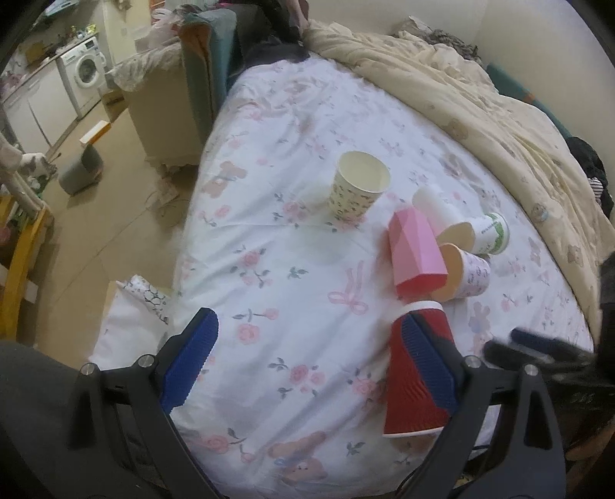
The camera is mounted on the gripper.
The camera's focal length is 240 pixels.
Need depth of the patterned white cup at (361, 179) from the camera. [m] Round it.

~0.26 m.

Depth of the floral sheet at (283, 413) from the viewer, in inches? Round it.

~7 in.

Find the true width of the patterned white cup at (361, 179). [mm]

~58 mm.

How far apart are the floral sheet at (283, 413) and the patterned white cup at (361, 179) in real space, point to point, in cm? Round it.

~26 cm.

